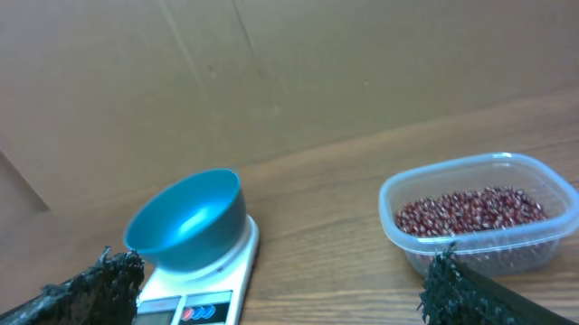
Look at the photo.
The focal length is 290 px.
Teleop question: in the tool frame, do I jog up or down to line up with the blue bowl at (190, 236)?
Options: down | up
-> down
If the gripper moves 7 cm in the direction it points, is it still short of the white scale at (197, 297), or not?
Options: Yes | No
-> Yes
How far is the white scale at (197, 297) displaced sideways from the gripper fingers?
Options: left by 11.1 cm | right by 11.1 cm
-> left by 11.1 cm
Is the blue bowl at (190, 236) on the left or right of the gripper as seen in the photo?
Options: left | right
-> left
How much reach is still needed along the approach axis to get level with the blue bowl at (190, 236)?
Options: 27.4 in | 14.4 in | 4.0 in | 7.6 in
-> 7.6 in
